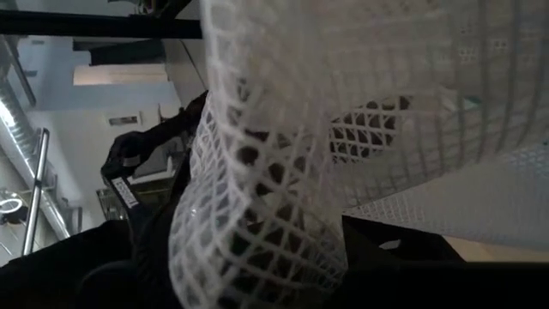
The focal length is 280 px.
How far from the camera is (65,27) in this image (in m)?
0.563

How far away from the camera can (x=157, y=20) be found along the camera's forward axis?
62.9 cm

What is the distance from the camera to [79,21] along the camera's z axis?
569 millimetres

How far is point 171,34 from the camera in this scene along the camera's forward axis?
65.7cm

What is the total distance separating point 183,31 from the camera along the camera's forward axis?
66.5 cm

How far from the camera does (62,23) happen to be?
1.831 ft

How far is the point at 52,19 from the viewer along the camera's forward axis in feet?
1.804

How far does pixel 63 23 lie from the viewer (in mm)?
558

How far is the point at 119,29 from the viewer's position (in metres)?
0.604
